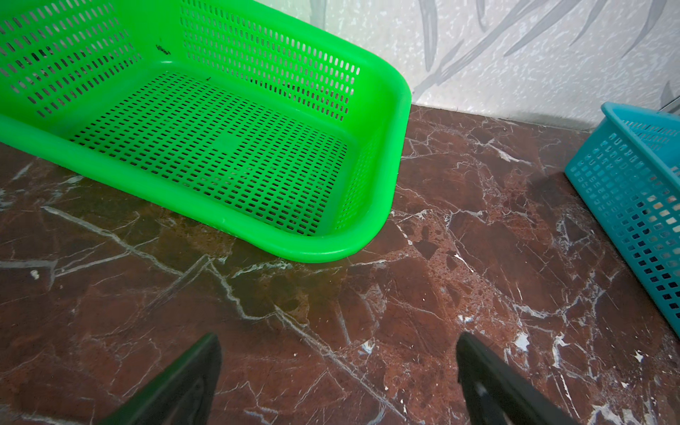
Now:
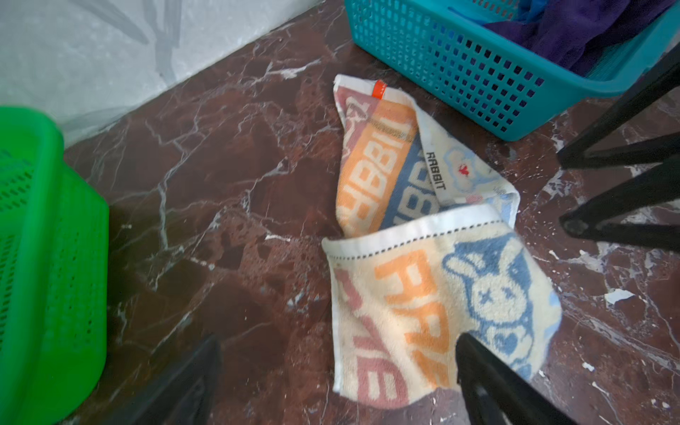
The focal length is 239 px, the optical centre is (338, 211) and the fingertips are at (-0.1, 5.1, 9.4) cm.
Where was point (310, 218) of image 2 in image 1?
[493, 269]
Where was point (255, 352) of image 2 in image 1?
[423, 331]
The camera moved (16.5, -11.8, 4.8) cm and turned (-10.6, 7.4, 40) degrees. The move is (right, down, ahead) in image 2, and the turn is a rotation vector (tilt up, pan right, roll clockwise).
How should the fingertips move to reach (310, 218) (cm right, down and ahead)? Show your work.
Same point in image 1: (493, 269)
Lens distortion: small
With the camera's turn undone = (493, 269) rotated by (10.6, -7.4, -40) degrees = (442, 129)
Disparity in x = 442 - 310 = 132 px
Pixels from centre = 442 - 338 = 104 px
Depth = (focal length * move right - pixels from centre * move ahead) / disparity = (239 * 16.5 - 104 * 4.8) / 132 = (3943.5 - 499.2) / 132 = 3444.3 / 132 = 26.1 cm
Right of the camera = (x - centre x) * depth / focal length = (310 - 338) * 26.1 / 239 = -3.1 cm
Down from the camera = (y - centre y) * depth / focal length = (218 - 211) * 26.1 / 239 = 0.8 cm
From the fingertips = (right, down, depth) - fingertips = (-3.1, 0.8, 26.1) - (-0.1, 5.1, 9.4) = (-3.0, -4.3, 16.7) cm
Is that point where the fingertips would close? no
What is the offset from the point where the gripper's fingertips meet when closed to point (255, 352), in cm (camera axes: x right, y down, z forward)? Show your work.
Same point in image 1: (423, 331)
Lens distortion: small
With the camera's turn undone = (423, 331) rotated by (10.6, -7.4, -40) degrees = (426, 215)
Disparity in x = 426 - 255 = 171 px
Pixels from centre = 426 - 338 = 88 px
Depth = (focal length * move right - pixels from centre * move ahead) / disparity = (239 * 16.5 - 88 * 4.8) / 171 = (3943.5 - 422.4) / 171 = 3521.1 / 171 = 20.6 cm
Right of the camera ≈ -7.2 cm
Down from the camera ≈ 11.4 cm
From the fingertips = (right, down, depth) - fingertips = (-7.2, 11.4, 20.6) - (-0.1, 5.1, 9.4) = (-7.1, 6.3, 11.2) cm
Is that point where the fingertips would close? no
